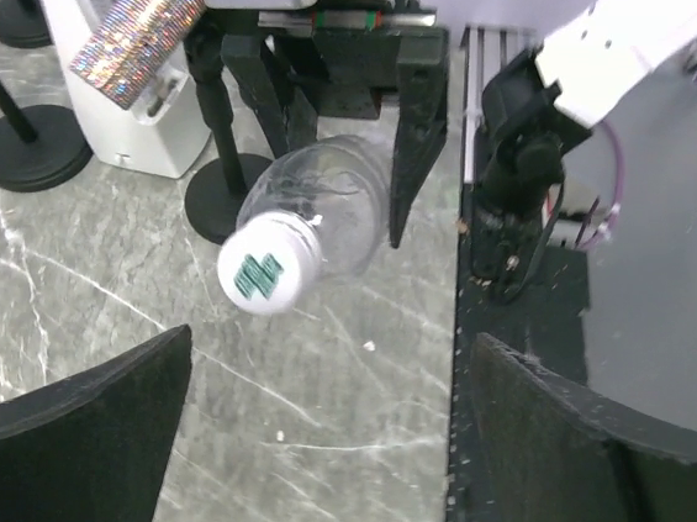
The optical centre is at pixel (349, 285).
Operator: Give the vector from the gripper fingertips to the bottle in cm, in the camera frame with x right, y down, z forward.
Robot: (-0.9, -4.2, 3.4)
